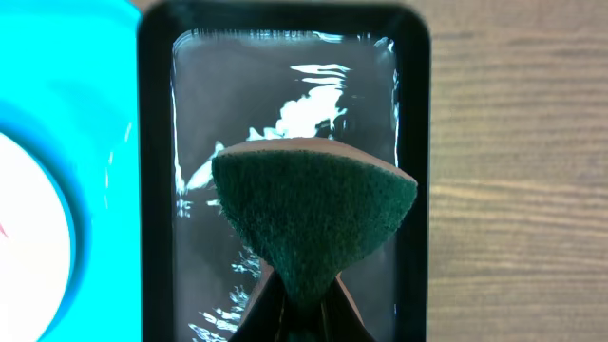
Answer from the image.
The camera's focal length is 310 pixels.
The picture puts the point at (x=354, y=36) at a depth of 23 centimetres.
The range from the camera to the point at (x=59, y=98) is 22 centimetres.
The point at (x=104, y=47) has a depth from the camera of 22 centimetres.
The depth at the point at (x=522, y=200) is 25 centimetres.
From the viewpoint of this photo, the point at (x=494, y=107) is 25 centimetres away.
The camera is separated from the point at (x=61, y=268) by 22 centimetres.
